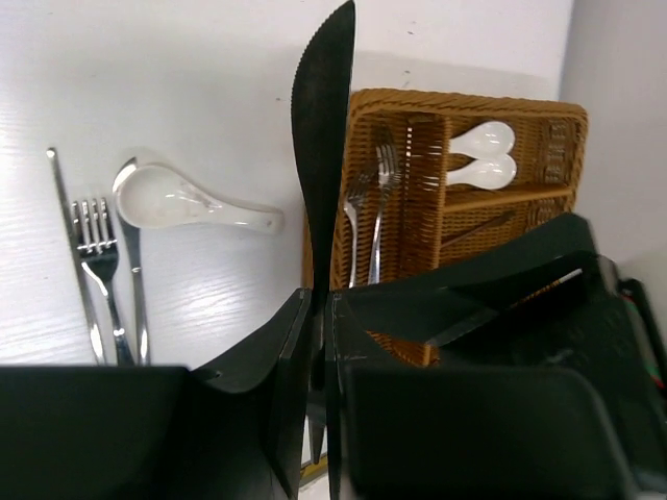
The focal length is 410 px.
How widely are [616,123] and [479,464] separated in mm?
692

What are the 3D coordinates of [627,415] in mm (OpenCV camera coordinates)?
(86, 47, 119)

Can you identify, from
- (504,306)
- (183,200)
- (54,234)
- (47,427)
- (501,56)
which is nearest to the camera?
(47,427)

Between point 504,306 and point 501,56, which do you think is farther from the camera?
point 501,56

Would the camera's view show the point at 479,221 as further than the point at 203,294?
Yes

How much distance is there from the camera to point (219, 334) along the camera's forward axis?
34.6cm

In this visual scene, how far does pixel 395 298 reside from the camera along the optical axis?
0.584 feet

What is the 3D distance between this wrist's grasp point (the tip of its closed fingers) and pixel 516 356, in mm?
85

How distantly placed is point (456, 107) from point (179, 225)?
10.01 inches

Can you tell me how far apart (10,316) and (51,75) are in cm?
15.0

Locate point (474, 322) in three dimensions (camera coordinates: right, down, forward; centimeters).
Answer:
(6.5, 3.1, 18.7)

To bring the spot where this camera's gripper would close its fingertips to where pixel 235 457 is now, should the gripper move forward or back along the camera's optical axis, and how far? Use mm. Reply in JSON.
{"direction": "back", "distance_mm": 91}

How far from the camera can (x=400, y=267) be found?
1.441 feet

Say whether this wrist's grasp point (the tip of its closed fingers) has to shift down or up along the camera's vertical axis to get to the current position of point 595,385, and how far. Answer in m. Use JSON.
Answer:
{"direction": "down", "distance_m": 0.026}

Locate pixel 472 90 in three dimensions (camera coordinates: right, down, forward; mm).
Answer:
(155, -183, 454)

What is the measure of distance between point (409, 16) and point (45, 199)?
33.6 centimetres

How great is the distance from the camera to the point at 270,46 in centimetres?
30.8

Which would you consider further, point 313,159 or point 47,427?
point 313,159

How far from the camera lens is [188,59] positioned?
277 millimetres

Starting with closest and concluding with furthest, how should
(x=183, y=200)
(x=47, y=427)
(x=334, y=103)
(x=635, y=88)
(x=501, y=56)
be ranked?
1. (x=47, y=427)
2. (x=334, y=103)
3. (x=183, y=200)
4. (x=501, y=56)
5. (x=635, y=88)

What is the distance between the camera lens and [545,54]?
0.520 meters

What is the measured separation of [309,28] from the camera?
1.058 feet

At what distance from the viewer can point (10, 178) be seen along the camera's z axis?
9.35 inches

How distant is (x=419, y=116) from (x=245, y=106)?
0.164m

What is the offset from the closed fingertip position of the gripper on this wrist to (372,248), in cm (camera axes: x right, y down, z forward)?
(4.5, -2.2, 26.2)

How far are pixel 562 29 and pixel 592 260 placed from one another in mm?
519

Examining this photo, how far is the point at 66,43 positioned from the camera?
0.776 feet
